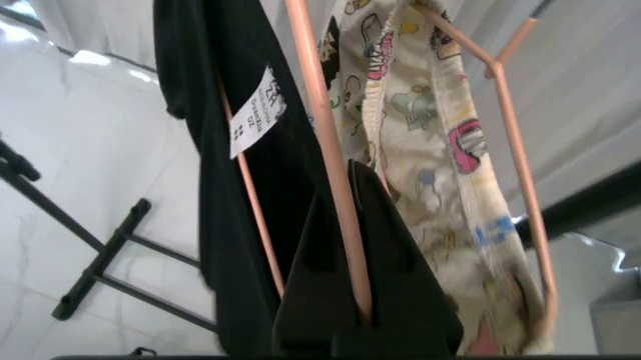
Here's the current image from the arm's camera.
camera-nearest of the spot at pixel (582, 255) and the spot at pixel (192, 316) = the spot at pixel (192, 316)
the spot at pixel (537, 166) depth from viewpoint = 117.2 cm
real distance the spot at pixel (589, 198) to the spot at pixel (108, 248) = 116.9 cm
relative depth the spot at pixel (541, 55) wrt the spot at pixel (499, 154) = -33.6 cm
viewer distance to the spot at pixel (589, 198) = 19.6 cm
